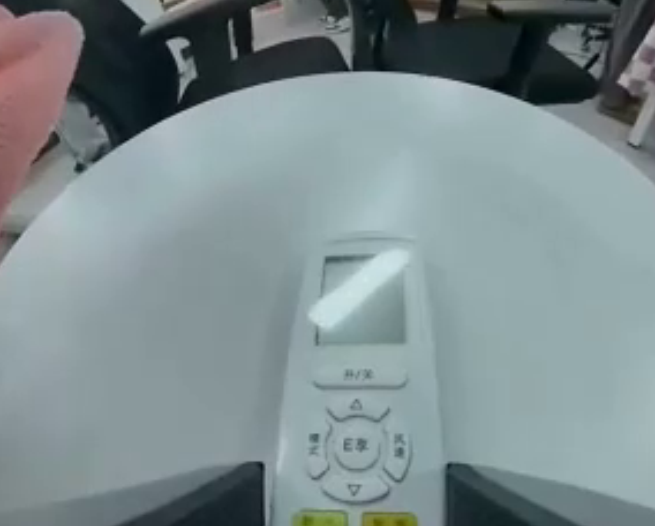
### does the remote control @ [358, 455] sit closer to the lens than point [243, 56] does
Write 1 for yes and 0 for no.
1

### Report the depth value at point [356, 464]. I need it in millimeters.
86 millimeters.

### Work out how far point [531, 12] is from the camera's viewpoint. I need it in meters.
Roughly 0.484 meters from the viewpoint.

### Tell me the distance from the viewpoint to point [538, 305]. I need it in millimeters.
It's 138 millimeters away.

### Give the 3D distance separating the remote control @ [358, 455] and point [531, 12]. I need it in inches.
Straight line: 28.5 inches.

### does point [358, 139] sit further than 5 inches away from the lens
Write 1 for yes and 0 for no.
1

